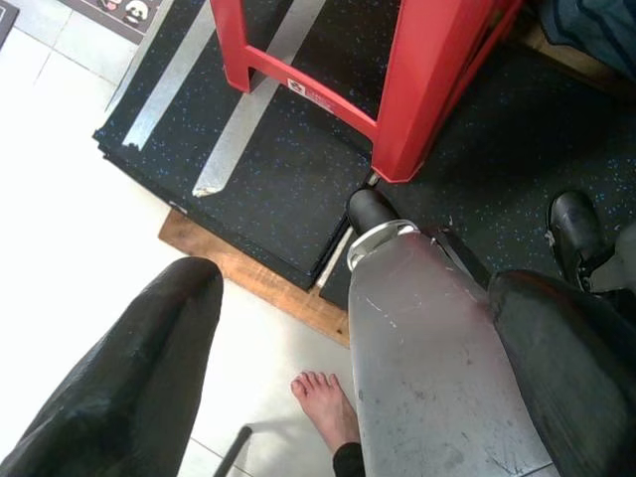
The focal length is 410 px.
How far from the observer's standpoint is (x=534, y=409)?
82 millimetres

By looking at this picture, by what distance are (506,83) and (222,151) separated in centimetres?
45.5

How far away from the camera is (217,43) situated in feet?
2.15

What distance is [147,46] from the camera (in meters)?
0.69

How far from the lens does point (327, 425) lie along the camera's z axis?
730 millimetres

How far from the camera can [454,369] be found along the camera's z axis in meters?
0.12

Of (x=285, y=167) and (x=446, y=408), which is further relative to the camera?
(x=285, y=167)

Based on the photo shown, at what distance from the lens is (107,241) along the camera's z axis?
2.568ft

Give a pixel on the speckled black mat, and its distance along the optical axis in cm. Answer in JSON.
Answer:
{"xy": [289, 179], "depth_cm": 64.4}

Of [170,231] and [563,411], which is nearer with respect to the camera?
[563,411]

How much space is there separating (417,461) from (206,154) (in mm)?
619

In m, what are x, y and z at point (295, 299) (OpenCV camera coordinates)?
(-0.041, 0.107, 0.684)

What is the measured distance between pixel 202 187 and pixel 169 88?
176 millimetres

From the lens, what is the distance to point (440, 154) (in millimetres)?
629

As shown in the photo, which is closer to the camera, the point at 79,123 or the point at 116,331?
the point at 116,331

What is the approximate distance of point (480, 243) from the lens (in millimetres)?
626

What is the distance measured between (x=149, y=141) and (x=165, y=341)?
0.68 metres

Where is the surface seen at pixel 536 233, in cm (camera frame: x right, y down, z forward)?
(33.4, -0.4, 62.4)
